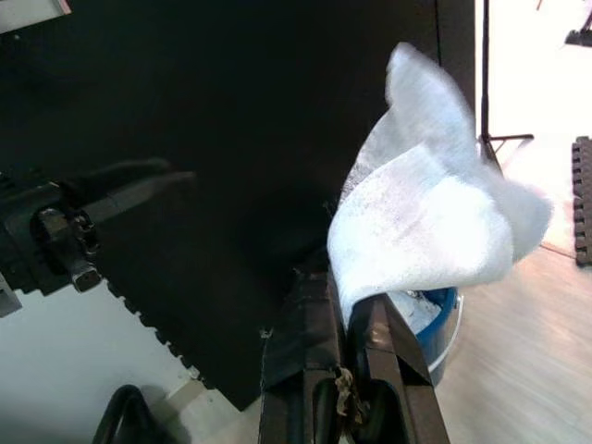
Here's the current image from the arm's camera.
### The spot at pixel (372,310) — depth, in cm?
7.5 cm

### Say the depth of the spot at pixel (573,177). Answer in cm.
107.0 cm

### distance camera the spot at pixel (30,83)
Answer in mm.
374 mm

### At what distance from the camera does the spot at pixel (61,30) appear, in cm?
37.4 cm

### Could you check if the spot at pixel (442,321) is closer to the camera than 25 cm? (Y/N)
N

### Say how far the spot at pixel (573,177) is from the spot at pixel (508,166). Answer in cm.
17.6 cm

